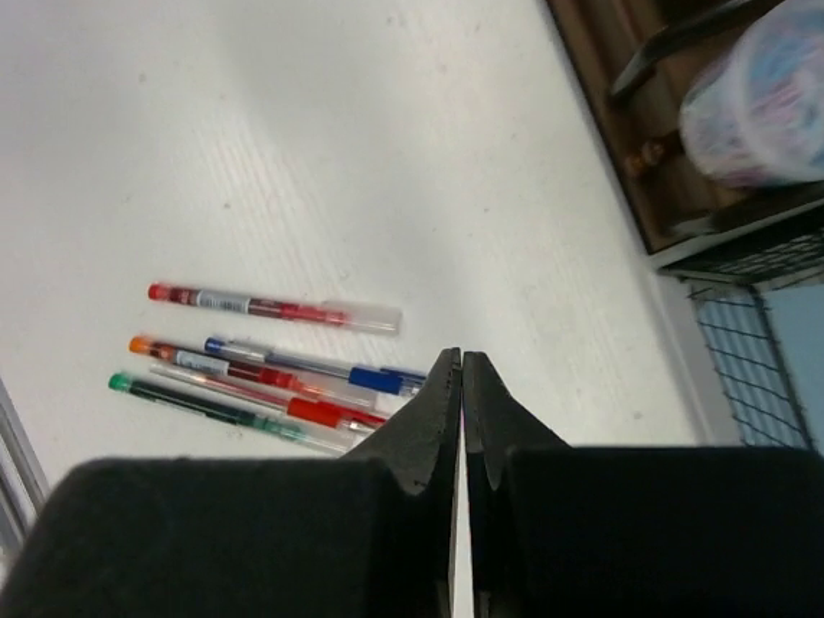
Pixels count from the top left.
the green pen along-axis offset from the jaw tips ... 8 cm
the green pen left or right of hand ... left
